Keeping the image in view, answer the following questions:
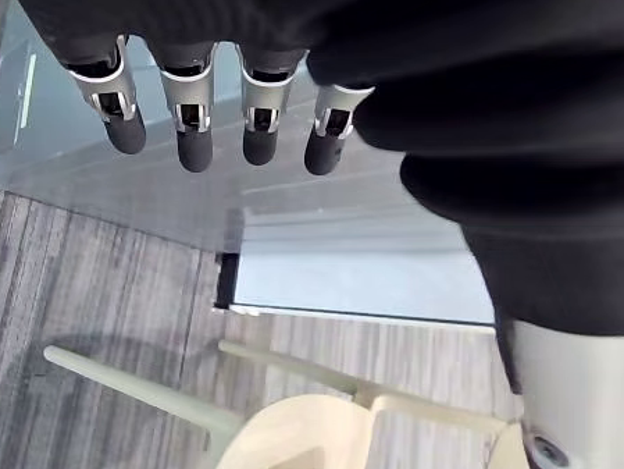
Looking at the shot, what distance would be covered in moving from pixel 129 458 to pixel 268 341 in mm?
432

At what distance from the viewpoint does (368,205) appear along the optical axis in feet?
1.71

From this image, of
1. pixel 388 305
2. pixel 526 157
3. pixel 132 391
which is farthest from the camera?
pixel 388 305

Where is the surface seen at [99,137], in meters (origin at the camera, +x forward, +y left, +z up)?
(0.394, 0.209, 0.095)

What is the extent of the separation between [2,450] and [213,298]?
45.7 centimetres

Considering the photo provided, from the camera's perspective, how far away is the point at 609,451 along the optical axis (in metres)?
0.09

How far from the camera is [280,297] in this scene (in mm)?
911

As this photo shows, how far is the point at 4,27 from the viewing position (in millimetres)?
592

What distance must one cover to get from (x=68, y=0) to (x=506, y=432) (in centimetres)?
69.9

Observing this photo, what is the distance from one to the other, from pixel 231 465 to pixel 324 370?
16.50 inches

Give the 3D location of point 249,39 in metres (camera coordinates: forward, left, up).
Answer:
(0.075, 0.012, 0.036)

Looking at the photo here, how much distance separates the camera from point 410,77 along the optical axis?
65mm

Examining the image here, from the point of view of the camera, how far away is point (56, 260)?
2.167ft

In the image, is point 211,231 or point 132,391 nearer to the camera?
point 132,391

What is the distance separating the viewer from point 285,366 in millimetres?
875

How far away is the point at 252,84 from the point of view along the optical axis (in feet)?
0.41

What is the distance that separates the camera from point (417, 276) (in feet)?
2.52

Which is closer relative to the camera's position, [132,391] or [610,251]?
[610,251]

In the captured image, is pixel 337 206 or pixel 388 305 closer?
pixel 337 206

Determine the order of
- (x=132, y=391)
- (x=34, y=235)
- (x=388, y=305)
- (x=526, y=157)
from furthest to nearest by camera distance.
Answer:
(x=388, y=305), (x=34, y=235), (x=132, y=391), (x=526, y=157)

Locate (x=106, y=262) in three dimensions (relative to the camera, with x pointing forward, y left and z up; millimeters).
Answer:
(736, 374, -51)

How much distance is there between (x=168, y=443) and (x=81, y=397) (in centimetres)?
23.0

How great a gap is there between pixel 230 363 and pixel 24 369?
0.46 m
